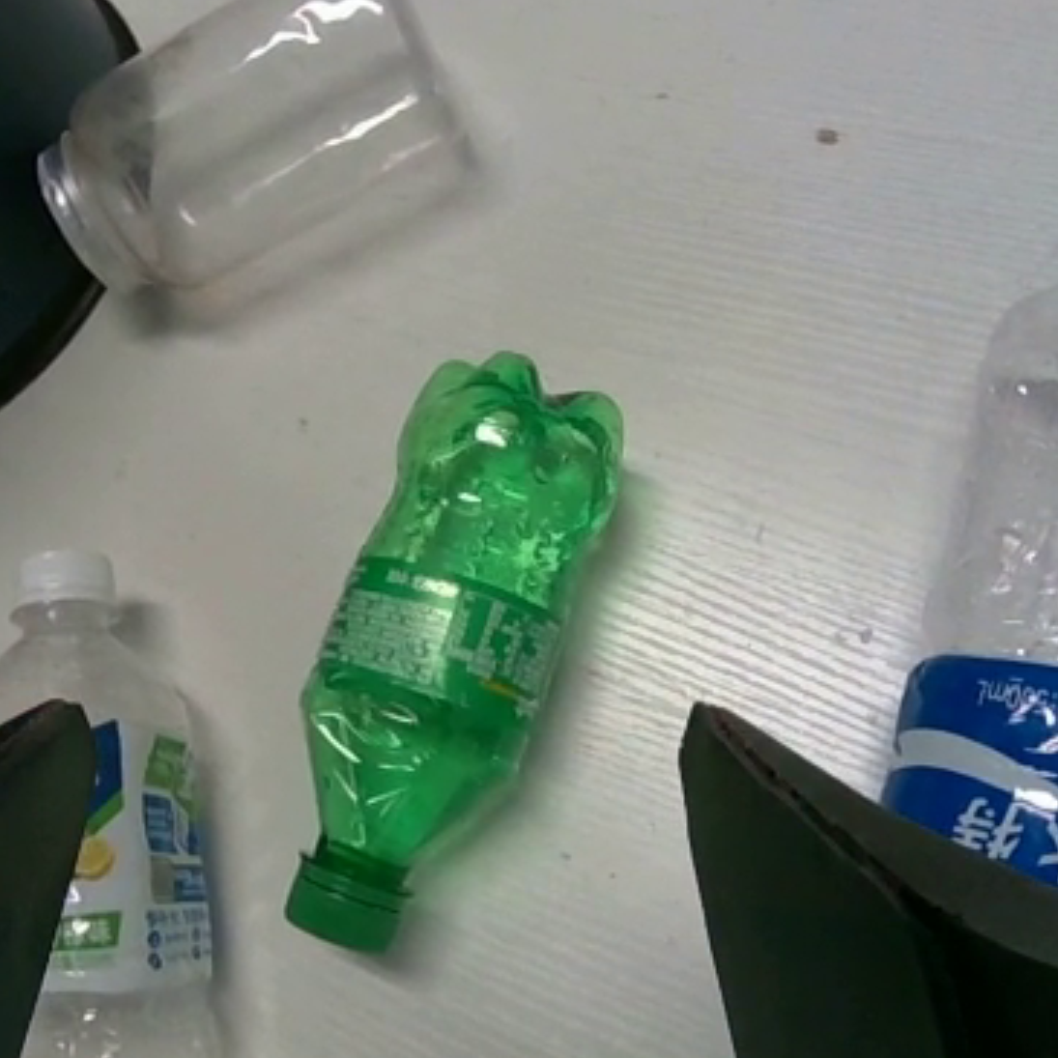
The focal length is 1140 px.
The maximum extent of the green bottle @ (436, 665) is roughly 0.154 metres.
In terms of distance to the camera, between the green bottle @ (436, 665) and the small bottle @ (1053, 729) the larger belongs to the green bottle.
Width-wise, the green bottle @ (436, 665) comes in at 0.058 metres.
